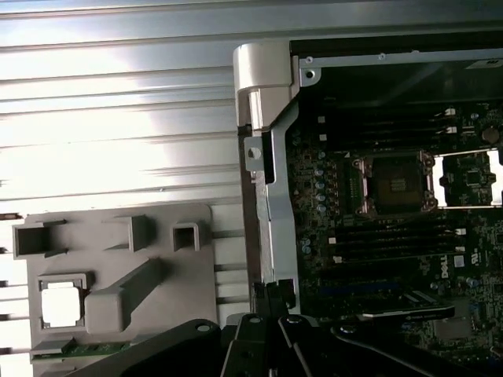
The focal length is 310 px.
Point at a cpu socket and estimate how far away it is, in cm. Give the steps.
Location: (397, 180)
Endpoints: (360, 187), (432, 182)
Apparent size = √((432 − 360)² + (187 − 182)²) = 72 px
Real size ≈ 8.4 cm
Depth = focal length × real size ÷ apparent size = 310 × 8.4 ÷ 72 = 36.2 cm
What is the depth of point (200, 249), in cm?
33.4
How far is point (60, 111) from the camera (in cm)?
37.0
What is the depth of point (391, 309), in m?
0.293
